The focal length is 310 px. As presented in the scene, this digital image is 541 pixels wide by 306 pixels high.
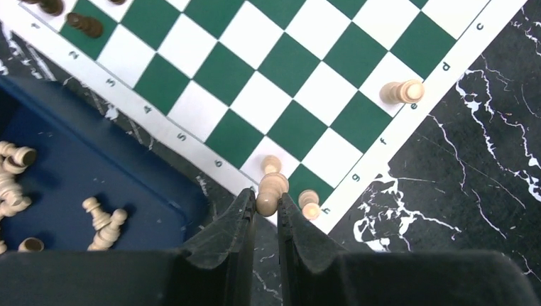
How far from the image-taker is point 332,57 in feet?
0.793

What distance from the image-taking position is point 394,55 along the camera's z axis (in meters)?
0.239

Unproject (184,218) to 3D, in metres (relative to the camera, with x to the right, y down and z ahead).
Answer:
(-0.060, 0.046, 0.213)

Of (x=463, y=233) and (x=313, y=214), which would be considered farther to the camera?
(x=463, y=233)

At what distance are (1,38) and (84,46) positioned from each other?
2.82 inches

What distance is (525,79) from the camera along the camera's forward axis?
0.238 m

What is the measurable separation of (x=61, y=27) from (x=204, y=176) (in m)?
0.166

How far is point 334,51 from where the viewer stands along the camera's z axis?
0.791 feet

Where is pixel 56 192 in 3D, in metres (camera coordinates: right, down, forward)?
(-0.190, 0.035, 0.269)

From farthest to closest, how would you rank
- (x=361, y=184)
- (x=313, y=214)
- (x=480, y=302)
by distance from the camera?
(x=361, y=184) → (x=313, y=214) → (x=480, y=302)

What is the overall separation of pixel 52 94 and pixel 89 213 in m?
0.106

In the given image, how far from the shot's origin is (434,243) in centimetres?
26.2

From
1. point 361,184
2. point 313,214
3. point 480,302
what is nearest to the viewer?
point 480,302

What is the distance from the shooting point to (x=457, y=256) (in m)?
0.033

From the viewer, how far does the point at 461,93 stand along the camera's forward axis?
0.795 feet

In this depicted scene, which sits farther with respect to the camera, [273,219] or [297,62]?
[273,219]

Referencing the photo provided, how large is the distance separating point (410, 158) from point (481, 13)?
0.120 metres

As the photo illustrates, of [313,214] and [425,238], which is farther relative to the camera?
[425,238]

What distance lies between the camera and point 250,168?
0.259 metres

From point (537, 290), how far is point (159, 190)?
331mm

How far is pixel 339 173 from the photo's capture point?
0.256 meters

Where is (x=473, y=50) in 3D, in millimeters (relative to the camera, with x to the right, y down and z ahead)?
(157, -79, 236)
